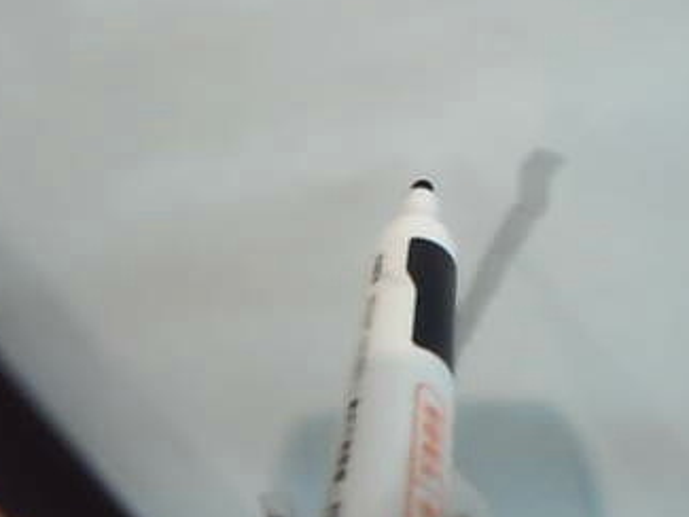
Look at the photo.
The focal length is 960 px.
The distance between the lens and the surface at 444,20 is 38 cm.
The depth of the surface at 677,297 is 30 cm.
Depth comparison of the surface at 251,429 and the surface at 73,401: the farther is the surface at 73,401.
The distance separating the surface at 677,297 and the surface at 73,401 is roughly 24 cm.
